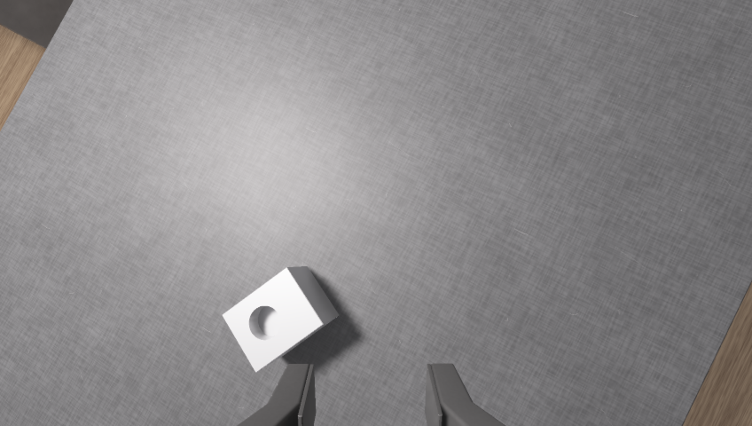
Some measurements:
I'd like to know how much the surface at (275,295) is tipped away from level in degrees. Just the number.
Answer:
0
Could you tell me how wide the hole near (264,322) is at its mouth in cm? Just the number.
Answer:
2.5
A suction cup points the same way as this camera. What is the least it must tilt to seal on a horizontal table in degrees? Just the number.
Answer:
11
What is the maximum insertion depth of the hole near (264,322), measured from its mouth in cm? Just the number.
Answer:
1.5
